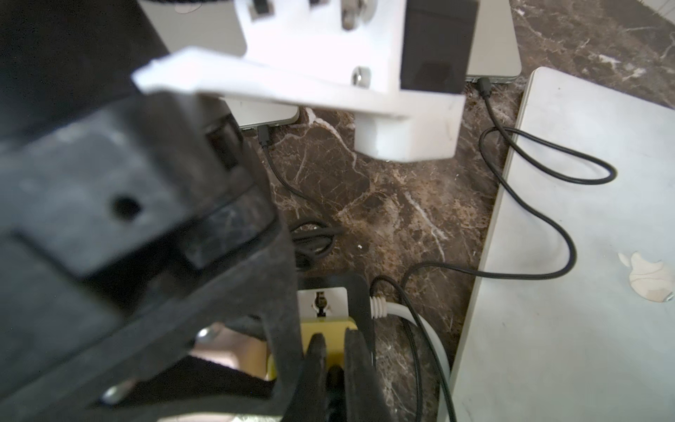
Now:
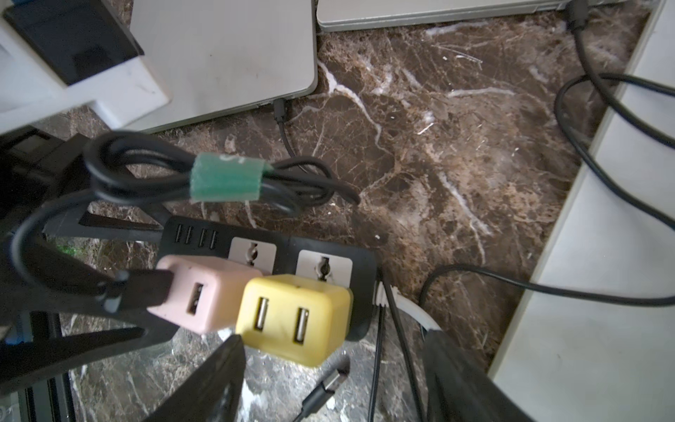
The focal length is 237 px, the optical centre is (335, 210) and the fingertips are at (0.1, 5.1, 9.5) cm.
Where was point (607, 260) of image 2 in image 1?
[522, 251]
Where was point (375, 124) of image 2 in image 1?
[352, 152]
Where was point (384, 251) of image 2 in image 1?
[366, 258]
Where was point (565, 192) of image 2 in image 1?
[491, 206]
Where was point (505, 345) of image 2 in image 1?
[466, 325]
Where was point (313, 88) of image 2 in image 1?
[295, 119]
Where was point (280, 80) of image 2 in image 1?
[264, 109]
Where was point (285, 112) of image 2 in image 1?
[269, 137]
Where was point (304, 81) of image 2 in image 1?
[289, 112]
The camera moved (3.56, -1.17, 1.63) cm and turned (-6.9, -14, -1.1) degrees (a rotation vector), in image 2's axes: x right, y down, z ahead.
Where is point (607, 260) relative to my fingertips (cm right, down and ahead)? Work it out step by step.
In image 1: (522, 251)
Lens distortion: small
Without the rotation = (522, 251) rotated by (6.9, 14, 1.1) degrees = (635, 234)
Disparity in x = 635 − 607 = 28 px
Pixels from centre = 635 − 335 = 300 px
Depth = (focal length × move right − pixels from centre × move ahead) / disparity = (237 × 3.56 − 300 × 1.63) / 28 = (843.72 − 489) / 28 = 354.72 / 28 = 12.7 cm
Right of the camera ≈ 14.6 cm
Down from the camera ≈ 2.5 cm
From the fingertips = (right, down, depth) − fingertips = (14.6, 2.5, 12.7) − (0.1, 5.1, 9.5) = (14.5, -2.6, 3.2) cm
If I closed now, would that point be between the fingertips? no
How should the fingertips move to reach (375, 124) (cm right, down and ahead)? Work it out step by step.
In image 1: (352, 152)
Lens distortion: small
Without the rotation = (352, 152) rotated by (6.9, 14, 1.1) degrees = (416, 118)
Disparity in x = 416 − 375 = 41 px
Pixels from centre = 416 − 335 = 81 px
Depth = (focal length × move right − pixels from centre × move ahead) / disparity = (237 × 3.56 − 81 × 1.63) / 41 = (843.72 − 132.03) / 41 = 711.69 / 41 = 17.4 cm
Right of the camera ≈ 3.0 cm
Down from the camera ≈ -5.9 cm
From the fingertips = (right, down, depth) − fingertips = (3.0, -5.9, 17.4) − (0.1, 5.1, 9.5) = (2.9, -11.0, 7.9) cm
If I closed now, would that point be between the fingertips? no
